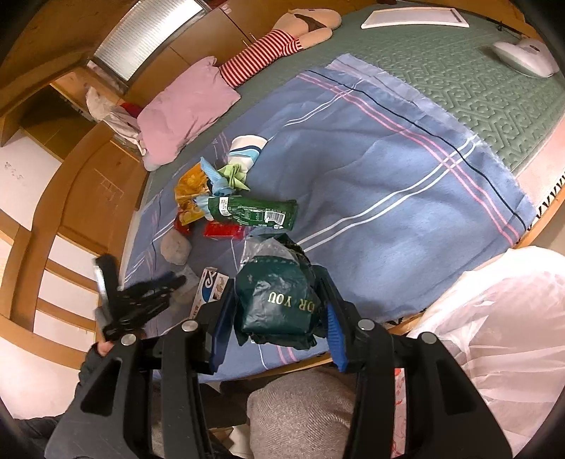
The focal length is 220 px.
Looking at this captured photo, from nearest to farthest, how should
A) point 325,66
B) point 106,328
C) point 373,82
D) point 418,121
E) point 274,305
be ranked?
point 274,305 < point 106,328 < point 418,121 < point 373,82 < point 325,66

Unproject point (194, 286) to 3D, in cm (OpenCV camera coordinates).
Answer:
(-17.5, 11.7, 40.6)

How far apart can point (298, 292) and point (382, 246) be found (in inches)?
7.33

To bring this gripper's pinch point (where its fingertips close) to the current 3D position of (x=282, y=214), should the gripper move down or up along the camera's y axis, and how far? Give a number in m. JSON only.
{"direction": "up", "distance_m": 0.059}

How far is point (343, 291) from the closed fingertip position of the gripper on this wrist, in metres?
0.144

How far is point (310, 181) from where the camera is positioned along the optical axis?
0.356 meters

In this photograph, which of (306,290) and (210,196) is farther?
(210,196)

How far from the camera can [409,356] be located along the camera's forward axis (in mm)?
60

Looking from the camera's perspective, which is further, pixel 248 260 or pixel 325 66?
pixel 325 66

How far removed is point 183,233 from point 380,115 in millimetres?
493

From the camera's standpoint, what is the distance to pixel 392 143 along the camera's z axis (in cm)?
29.2

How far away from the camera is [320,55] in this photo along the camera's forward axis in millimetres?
617

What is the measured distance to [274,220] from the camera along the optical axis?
0.334 metres

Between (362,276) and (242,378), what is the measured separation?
0.765 ft

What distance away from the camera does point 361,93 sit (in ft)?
1.267

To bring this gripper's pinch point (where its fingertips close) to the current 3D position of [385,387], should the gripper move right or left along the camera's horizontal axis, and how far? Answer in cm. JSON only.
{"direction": "right", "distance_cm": 2.9}

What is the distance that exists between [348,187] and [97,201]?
37.22 inches

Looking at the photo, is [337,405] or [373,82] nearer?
[337,405]

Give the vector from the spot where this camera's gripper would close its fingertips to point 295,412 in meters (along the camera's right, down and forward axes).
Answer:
(0.014, 0.152, 0.034)

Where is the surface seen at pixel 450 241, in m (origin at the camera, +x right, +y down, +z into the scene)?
(0.200, 0.015, 0.197)

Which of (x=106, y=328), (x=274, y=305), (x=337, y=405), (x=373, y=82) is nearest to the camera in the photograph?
(x=274, y=305)

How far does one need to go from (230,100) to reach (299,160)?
24.02 inches

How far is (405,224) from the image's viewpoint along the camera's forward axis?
0.780ft

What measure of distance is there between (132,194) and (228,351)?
93.0 cm

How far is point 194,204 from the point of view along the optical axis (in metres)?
0.463

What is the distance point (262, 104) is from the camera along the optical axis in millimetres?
614

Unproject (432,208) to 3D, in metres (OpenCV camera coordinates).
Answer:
(0.190, -0.025, 0.224)
